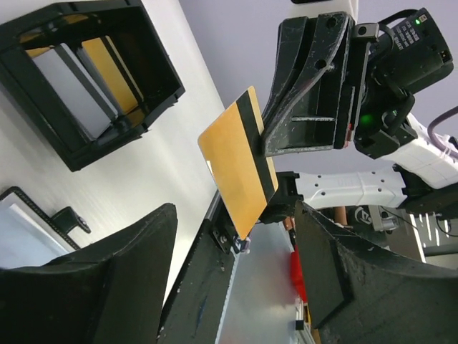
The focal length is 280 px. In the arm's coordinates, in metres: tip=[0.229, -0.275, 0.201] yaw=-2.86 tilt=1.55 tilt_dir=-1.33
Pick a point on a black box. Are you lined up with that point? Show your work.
Black box: at (129, 129)
Where the gripper would land, going straight down: (25, 263)
Gap right in the picture: about 0.001 m
Gap up in the picture: about 0.117 m
Picture right, in the arm's axes = (cos(yaw), sin(yaw)) = (cos(-2.86), sin(-2.86)) = (-0.961, -0.278)
Picture up, in the arm's axes = (-sin(yaw), cos(yaw)) = (0.278, -0.961)
Move = gap right * picture right + gap up * picture up = 0.001 * (-0.961, -0.278) + 0.117 * (0.278, -0.961) = (0.032, -0.113) m
New position = tip + move = (0.229, -0.275) + (0.032, -0.113) = (0.261, -0.388) m
Distance to move = sqrt(0.032^2 + (-0.113)^2) = 0.117 m
Lined up (within 0.02 m)? 0.117 >= 0.02, so no
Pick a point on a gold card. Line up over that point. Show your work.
Gold card: at (235, 161)
Where the gripper would land, going straight down: (25, 263)
Gap right in the picture: about -0.007 m, after correcting for the viewing angle (in raw pixels, the point is right of the landing spot)
Gap up in the picture: about 0.026 m
Picture right, in the arm's axes = (cos(yaw), sin(yaw)) = (cos(-2.86), sin(-2.86)) = (-0.961, -0.278)
Picture up, in the arm's axes = (-sin(yaw), cos(yaw)) = (0.278, -0.961)
Move = gap right * picture right + gap up * picture up = -0.007 * (-0.961, -0.278) + 0.026 * (0.278, -0.961) = (0.014, -0.023) m
New position = tip + move = (0.229, -0.275) + (0.014, -0.023) = (0.243, -0.298) m
Distance to move = sqrt(0.014^2 + (-0.023)^2) = 0.027 m
Lined up before moving (within 0.02 m)? 0.027 >= 0.02, so no
